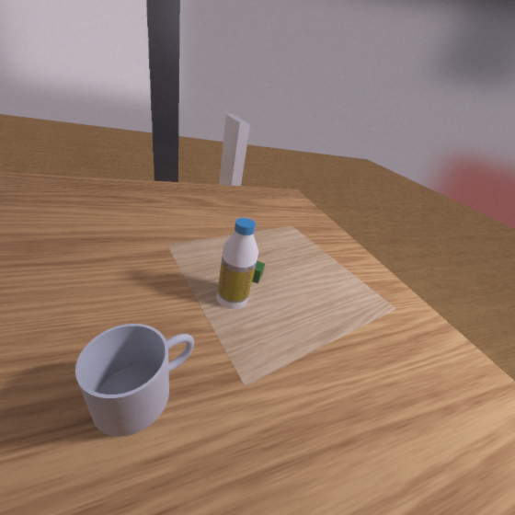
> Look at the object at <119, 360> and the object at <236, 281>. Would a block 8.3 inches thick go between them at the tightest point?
No.
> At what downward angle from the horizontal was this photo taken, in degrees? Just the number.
34
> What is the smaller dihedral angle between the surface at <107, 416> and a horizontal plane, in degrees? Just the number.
90
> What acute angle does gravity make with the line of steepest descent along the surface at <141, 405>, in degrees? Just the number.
0
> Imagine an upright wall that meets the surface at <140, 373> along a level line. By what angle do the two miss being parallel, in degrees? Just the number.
90
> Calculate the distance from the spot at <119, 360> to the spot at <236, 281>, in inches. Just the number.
7.2
